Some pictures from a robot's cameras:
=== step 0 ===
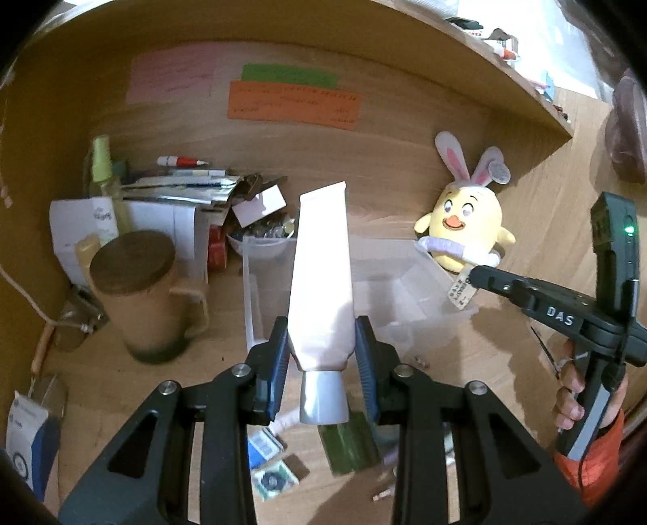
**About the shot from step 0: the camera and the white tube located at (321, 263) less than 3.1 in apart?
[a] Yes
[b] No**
b

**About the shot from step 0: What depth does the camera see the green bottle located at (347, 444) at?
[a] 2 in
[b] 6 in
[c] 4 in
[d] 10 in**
b

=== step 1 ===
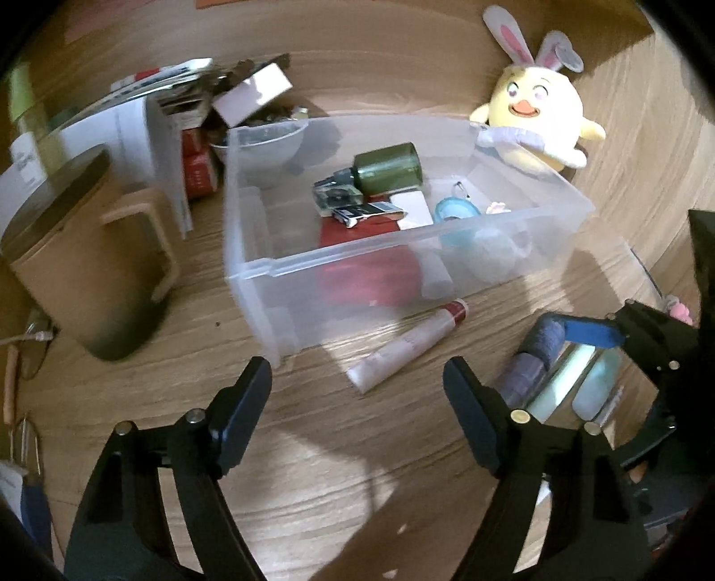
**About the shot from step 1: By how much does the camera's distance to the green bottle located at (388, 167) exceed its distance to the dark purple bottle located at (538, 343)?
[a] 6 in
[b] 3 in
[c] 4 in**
b

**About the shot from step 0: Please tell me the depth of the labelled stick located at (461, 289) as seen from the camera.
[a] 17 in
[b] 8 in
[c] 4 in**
b

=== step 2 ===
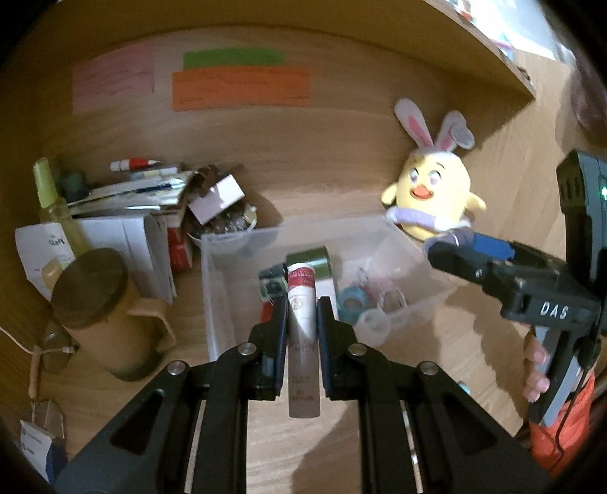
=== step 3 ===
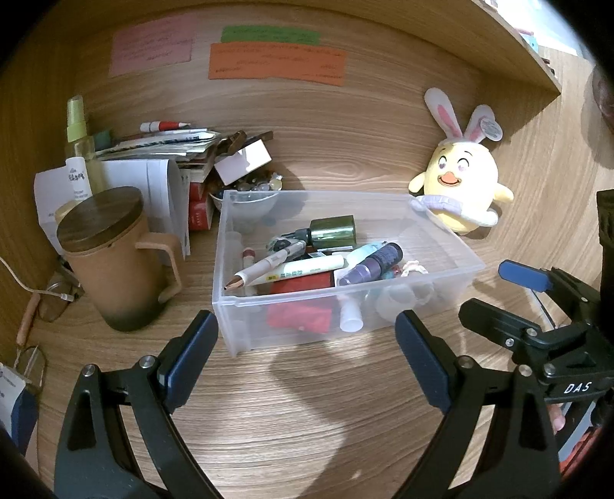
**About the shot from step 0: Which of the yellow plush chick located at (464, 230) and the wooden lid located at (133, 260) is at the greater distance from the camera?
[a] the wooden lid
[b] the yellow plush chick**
b

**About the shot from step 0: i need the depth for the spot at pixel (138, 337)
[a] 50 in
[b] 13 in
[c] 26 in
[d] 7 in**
d

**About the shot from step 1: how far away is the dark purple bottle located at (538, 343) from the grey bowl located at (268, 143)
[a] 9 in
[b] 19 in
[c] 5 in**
a

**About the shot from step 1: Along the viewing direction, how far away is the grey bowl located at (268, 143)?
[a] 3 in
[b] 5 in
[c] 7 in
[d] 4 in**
c

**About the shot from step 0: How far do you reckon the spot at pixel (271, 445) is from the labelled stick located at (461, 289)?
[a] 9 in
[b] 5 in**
a

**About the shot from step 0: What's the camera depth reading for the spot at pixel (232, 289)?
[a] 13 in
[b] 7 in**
a

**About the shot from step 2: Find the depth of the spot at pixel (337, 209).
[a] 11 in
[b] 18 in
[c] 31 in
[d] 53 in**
b

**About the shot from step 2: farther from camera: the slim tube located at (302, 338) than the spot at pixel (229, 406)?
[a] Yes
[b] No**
a

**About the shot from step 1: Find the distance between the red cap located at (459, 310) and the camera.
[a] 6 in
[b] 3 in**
a

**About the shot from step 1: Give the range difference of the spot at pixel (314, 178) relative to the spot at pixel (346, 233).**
2 in

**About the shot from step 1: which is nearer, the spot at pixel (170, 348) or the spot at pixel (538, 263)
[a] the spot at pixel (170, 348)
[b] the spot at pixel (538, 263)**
a

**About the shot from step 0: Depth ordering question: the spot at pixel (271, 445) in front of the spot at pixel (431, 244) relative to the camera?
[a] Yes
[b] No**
a

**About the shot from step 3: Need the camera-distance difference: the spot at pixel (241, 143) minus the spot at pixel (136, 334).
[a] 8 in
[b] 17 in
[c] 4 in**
c

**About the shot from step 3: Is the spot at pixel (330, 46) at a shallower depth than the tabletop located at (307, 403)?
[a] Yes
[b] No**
b

